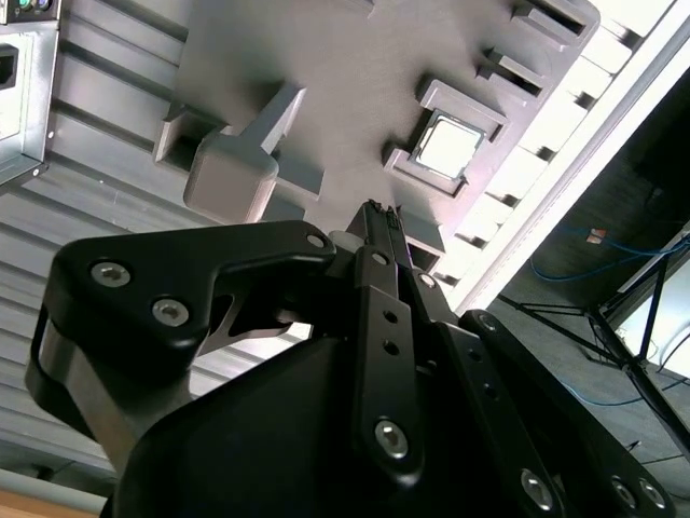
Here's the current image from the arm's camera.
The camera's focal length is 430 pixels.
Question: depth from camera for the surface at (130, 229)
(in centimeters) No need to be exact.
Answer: 34 centimeters

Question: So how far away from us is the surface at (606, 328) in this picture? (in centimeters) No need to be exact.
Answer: 119 centimeters

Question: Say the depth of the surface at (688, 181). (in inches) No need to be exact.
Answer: 43 inches

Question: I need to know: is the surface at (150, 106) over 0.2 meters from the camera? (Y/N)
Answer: Y

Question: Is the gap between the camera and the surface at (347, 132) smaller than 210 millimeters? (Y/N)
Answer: N

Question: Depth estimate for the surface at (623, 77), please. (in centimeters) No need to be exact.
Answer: 27 centimeters

